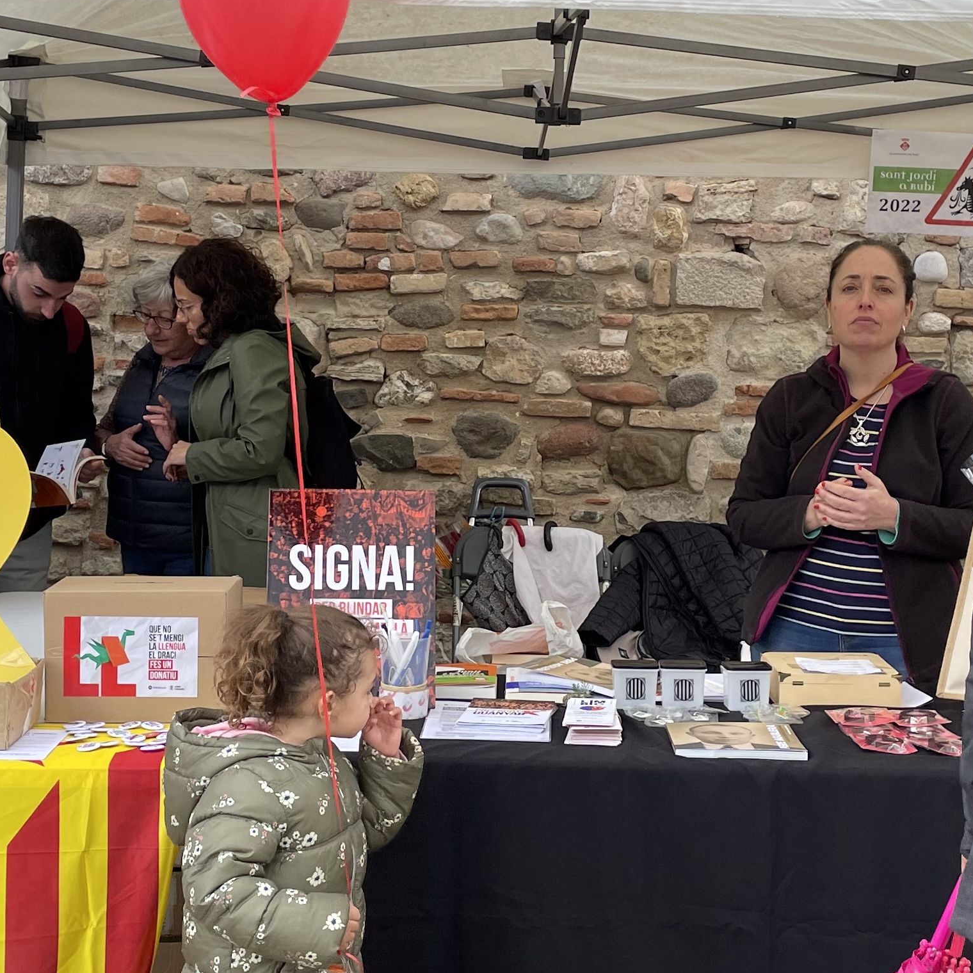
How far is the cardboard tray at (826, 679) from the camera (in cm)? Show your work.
Edges: (776, 683), (906, 686)
True span ~ 23.5 cm
Span in the image = sqrt((906 - 776)**2 + (686 - 683)**2) = 130 px
Focal length ~ 1720 px
Depth = focal length * true span / span in the image = 1720 * 23.5 / 130 = 310.9 cm
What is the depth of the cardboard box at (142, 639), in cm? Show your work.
Edges: (43, 606), (242, 606)
True span ~ 32.9 cm
Span in the image = 242 - 43 = 199 px
Depth = focal length * true span / span in the image = 1720 * 32.9 / 199 = 284.4 cm
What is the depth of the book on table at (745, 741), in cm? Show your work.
Edges: (670, 740), (801, 743)
True span ~ 21.3 cm
Span in the image = sqrt((801 - 670)**2 + (743 - 740)**2) = 131 px
Depth = focal length * true span / span in the image = 1720 * 21.3 / 131 = 279.7 cm
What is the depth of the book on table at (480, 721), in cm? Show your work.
Edges: (426, 720), (551, 722)
True span ~ 21.0 cm
Span in the image = sqrt((551 - 426)**2 + (722 - 720)**2) = 125 px
Depth = focal length * true span / span in the image = 1720 * 21.0 / 125 = 289.0 cm
